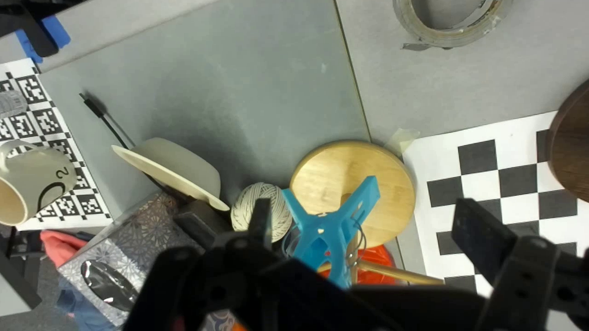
Query: The stand seen at column 342, row 161 or the spot at pixel column 419, row 260, which one's closer?
Result: The stand seen at column 342, row 161.
Query: The spot at pixel column 161, row 289 or the spot at pixel column 85, row 159, which one's closer?
Result: The spot at pixel column 161, row 289.
Query: Estimate how far from the lens the spot at pixel column 518, row 132 is.
Result: 37.8 centimetres.
Query: Say the depth of the spot at pixel column 129, row 222.
Result: 41.0 centimetres.
Query: Please tell me the depth of the spot at pixel column 340, row 97 as seen from the camera.
Result: 39.5 centimetres.
Query: depth from camera for the spot at pixel column 308, row 170
Result: 43.2 centimetres.
